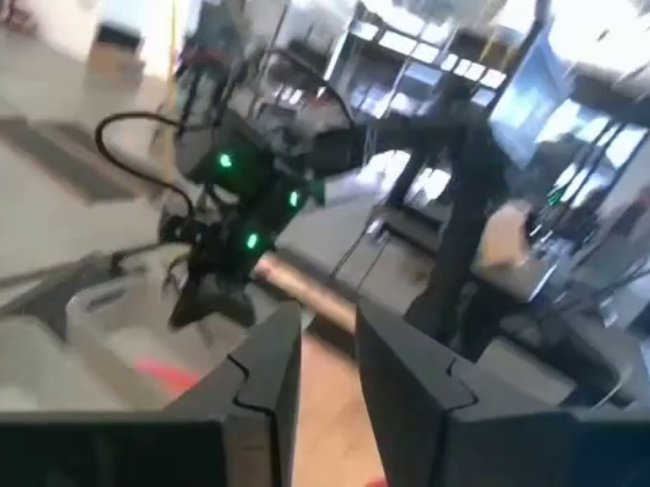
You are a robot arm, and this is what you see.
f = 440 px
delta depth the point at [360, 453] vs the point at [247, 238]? Roughly 0.13 m.
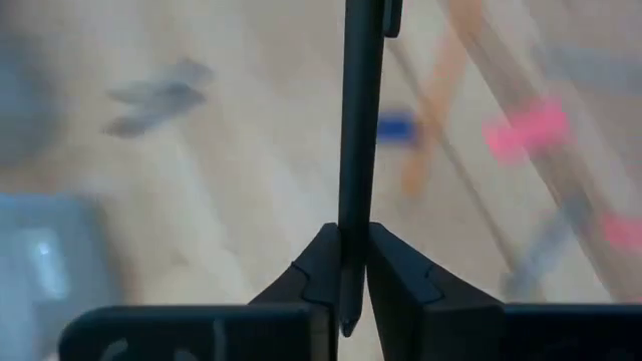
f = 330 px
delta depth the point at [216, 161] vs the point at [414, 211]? Roughly 0.04 m.
